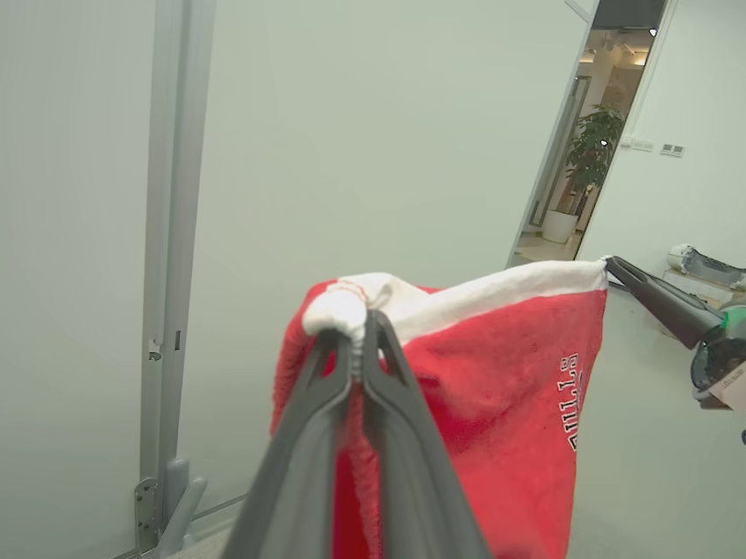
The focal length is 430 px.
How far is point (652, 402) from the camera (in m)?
1.80
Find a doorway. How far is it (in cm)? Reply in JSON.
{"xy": [616, 79], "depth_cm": 376.4}
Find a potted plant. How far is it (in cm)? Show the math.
Location: (585, 162)
Opposite edges: (560, 242), (607, 104)
Apparent span = sqrt((607 - 560)^2 + (242 - 104)^2) = 146 px
Physical span: about 131.6 cm
Depth = focal length * physical span / apparent span = 430 * 131.6 / 146 = 387.6 cm
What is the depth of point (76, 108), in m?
0.46
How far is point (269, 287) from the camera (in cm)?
75.0
